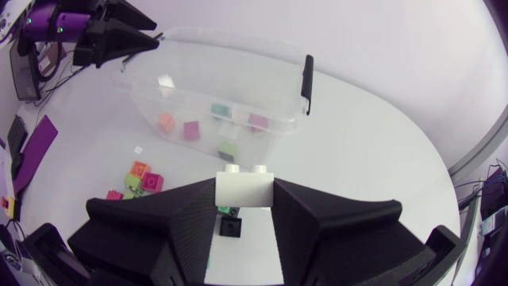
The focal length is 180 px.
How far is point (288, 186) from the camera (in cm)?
7.8
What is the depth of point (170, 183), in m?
0.30
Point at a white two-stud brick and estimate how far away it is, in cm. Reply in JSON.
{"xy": [244, 187], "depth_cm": 9.4}
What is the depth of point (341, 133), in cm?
39.1
